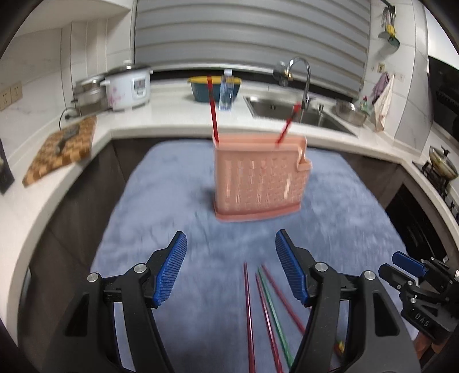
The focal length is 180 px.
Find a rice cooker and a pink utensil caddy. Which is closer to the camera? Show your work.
Rice cooker: pixel (129, 85), depth ≈ 62.5 cm
Pink utensil caddy: pixel (259, 178), depth ≈ 29.3 cm
Compare the depths: 29.3 < 62.5
Answer: pink utensil caddy
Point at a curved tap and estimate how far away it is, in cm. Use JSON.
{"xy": [307, 79], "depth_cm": 83.8}
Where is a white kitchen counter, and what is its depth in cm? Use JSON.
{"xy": [171, 114], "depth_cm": 65.0}
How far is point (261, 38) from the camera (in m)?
0.805
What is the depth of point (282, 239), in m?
0.107
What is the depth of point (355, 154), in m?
0.674
